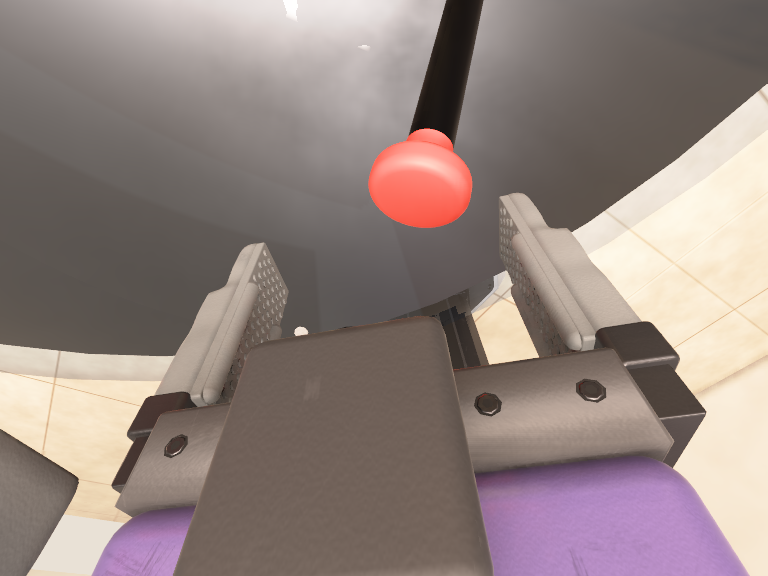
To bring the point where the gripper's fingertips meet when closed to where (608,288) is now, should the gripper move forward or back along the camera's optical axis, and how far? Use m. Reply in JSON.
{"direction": "back", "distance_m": 0.063}

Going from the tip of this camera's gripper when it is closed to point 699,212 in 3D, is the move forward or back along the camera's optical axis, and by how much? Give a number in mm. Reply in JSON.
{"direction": "forward", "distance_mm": 1075}

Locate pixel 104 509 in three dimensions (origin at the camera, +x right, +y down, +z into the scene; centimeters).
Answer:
(-179.0, 141.8, 238.1)

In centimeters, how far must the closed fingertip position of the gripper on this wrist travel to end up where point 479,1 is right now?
12.5

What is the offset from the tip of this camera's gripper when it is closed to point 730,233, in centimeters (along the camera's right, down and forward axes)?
(120.4, -17.2, 113.5)

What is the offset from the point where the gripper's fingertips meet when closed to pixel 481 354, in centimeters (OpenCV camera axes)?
(23.2, 17.5, 72.9)

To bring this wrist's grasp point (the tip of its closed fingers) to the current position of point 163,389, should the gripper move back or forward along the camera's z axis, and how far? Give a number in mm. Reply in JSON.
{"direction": "back", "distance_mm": 58}

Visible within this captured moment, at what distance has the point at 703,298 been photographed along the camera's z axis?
4.862 ft

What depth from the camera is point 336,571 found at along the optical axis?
0.110 ft

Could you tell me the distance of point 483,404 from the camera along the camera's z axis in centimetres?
6.7

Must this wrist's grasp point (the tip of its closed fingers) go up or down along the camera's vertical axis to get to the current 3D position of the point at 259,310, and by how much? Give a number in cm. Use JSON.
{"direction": "down", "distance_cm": 2.5}

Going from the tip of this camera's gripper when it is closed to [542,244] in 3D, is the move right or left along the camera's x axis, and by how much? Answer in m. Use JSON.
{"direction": "right", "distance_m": 0.048}

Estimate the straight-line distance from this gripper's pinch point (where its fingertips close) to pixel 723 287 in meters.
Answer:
1.850

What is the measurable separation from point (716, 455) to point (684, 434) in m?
2.368

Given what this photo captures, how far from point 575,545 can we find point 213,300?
11.8 cm

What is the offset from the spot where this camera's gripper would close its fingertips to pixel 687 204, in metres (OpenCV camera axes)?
(0.989, -0.255, 1.054)

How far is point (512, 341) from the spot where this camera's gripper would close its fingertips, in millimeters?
1546

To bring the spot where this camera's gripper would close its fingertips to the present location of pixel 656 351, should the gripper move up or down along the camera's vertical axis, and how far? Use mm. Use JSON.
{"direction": "down", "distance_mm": 30}

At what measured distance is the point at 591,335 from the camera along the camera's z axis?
0.086 m

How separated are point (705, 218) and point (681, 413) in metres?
1.584
